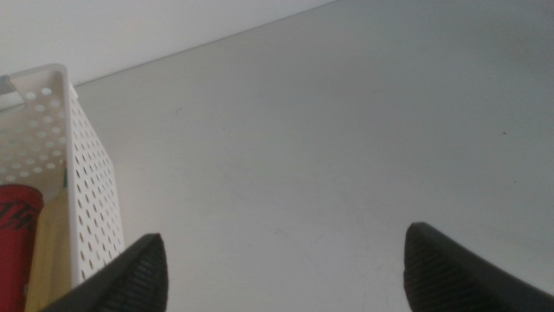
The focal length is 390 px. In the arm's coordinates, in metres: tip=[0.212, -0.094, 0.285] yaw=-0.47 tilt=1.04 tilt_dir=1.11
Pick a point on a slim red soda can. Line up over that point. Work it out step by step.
Slim red soda can: pixel (17, 234)
Going straight down, the gripper lands: below the picture
Error right in the picture ≈ -0.254 m
Error up in the picture ≈ 0.129 m
Picture right, in the arm's axes = (cos(yaw), sin(yaw)) = (cos(-0.47), sin(-0.47)) = (0.892, -0.453)
Picture up, in the arm's axes = (-sin(yaw), cos(yaw)) = (0.453, 0.892)
Move = error right * picture right + error up * picture up = -0.254 * (0.892, -0.453) + 0.129 * (0.453, 0.892) = (-0.168, 0.230) m
Target = tip + move = (0.212, -0.094) + (-0.168, 0.230) = (0.044, 0.136) m
Length of the move = sqrt((-0.168)^2 + 0.230^2) = 0.285 m
Lined up before moving (within 0.02 m)? 0.285 >= 0.02, so no
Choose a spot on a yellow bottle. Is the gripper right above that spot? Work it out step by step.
Yellow bottle: pixel (52, 259)
Going straight down, the gripper lands: below the picture
Error right in the picture ≈ -0.200 m
Error up in the picture ≈ 0.094 m
Picture right, in the arm's axes = (cos(yaw), sin(yaw)) = (cos(-0.47), sin(-0.47)) = (0.892, -0.453)
Picture up, in the arm's axes = (-sin(yaw), cos(yaw)) = (0.453, 0.892)
Move = error right * picture right + error up * picture up = -0.200 * (0.892, -0.453) + 0.094 * (0.453, 0.892) = (-0.136, 0.174) m
Target = tip + move = (0.212, -0.094) + (-0.136, 0.174) = (0.076, 0.080) m
Length of the move = sqrt((-0.136)^2 + 0.174^2) = 0.221 m
Lined up (within 0.02 m)? 0.221 >= 0.02, so no
